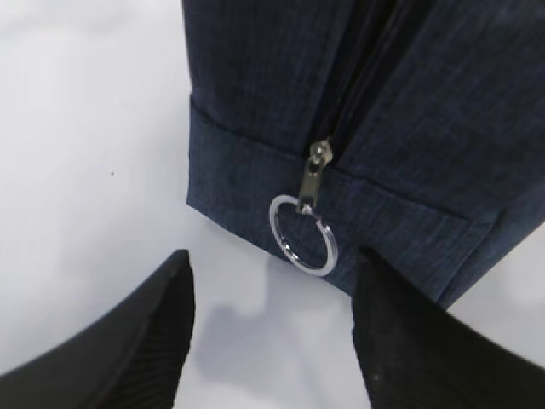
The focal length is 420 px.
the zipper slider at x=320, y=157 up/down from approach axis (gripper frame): Up: 33 mm.
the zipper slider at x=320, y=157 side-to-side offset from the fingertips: Right: 14 mm.
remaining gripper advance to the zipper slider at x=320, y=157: 9 mm.
